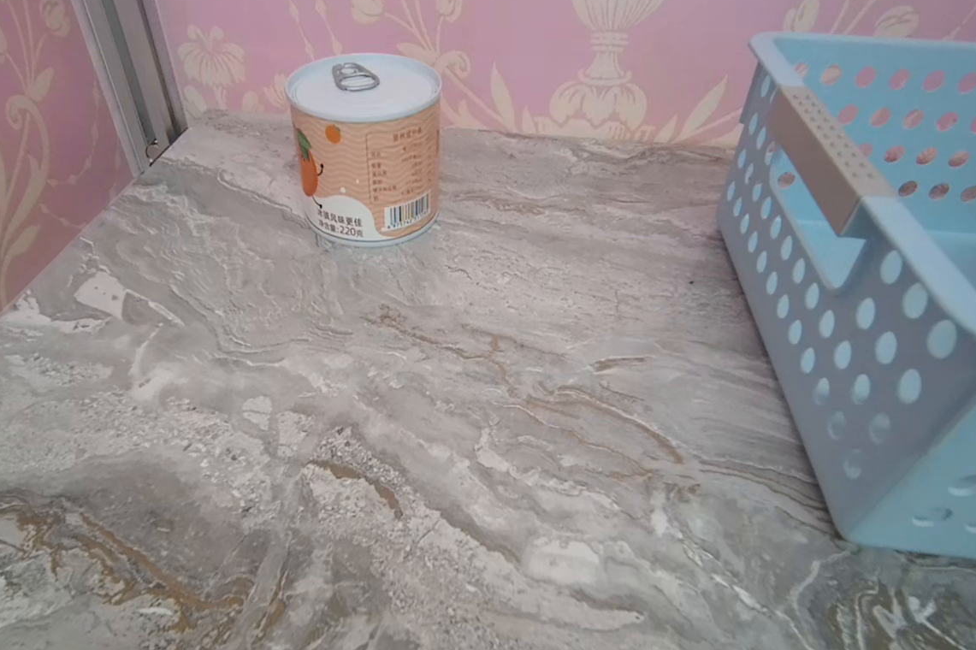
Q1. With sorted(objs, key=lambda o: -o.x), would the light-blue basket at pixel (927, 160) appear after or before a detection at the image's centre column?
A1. Before

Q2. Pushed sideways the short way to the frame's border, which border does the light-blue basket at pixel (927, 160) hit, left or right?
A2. Right

